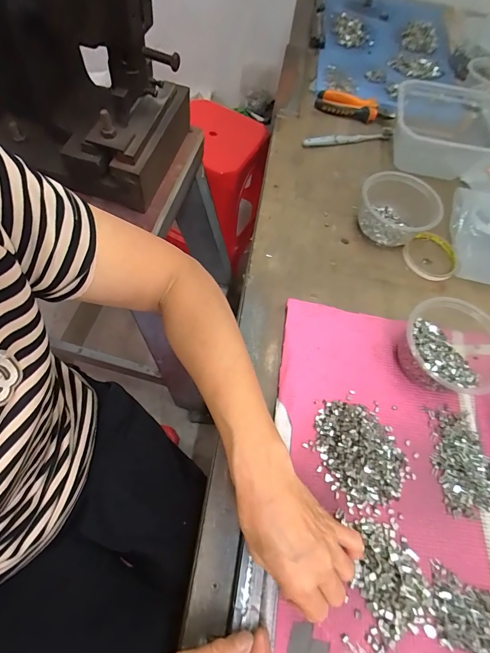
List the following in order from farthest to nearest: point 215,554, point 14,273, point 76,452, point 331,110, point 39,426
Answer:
point 331,110, point 76,452, point 215,554, point 39,426, point 14,273

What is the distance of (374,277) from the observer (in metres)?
0.515

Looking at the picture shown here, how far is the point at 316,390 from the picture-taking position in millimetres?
409

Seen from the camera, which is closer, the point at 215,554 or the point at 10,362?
the point at 10,362

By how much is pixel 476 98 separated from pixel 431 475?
2.175ft

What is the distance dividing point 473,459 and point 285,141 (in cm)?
55.5

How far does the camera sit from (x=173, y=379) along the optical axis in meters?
0.928

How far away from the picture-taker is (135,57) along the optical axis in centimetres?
45.3

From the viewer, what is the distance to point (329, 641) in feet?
0.984

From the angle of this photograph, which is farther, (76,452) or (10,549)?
(76,452)

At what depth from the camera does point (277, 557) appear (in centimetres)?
25.7

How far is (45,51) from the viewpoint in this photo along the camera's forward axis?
42.9cm

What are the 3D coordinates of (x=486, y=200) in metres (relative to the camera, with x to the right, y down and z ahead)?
(0.379, -0.199, 0.570)

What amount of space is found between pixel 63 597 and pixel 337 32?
3.845 ft

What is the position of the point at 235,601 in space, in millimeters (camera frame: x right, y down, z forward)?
(-10, 237, 290)

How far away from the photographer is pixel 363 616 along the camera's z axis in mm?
311

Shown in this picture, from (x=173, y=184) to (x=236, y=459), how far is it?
50.5 centimetres

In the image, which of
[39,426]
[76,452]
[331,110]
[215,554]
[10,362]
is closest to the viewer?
[10,362]

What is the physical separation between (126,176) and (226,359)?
13.89 inches

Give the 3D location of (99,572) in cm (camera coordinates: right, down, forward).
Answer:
(-20.9, 35.3, 47.2)

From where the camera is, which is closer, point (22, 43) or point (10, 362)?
point (10, 362)

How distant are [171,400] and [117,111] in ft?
2.562

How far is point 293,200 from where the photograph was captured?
1.854 ft
